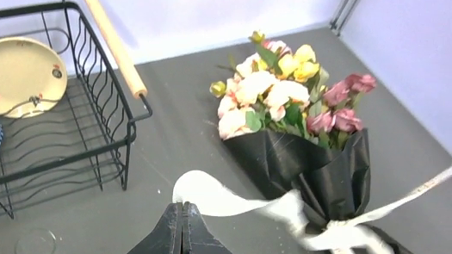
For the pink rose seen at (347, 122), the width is 44 mm.
